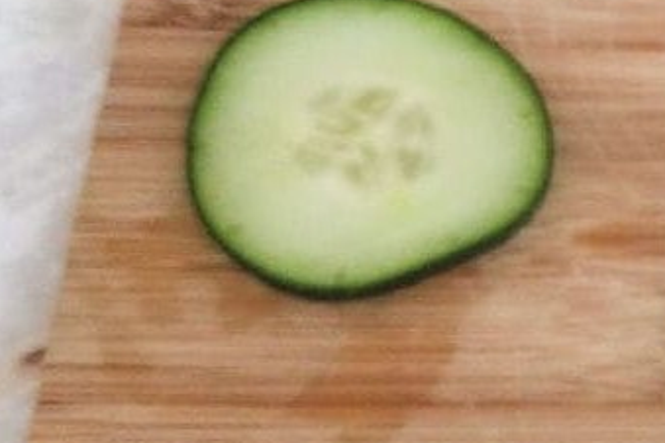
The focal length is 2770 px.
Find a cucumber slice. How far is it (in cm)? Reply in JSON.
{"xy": [363, 144], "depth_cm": 35.9}
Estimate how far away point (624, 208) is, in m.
0.367
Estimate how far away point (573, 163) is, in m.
0.370
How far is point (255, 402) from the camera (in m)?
0.344
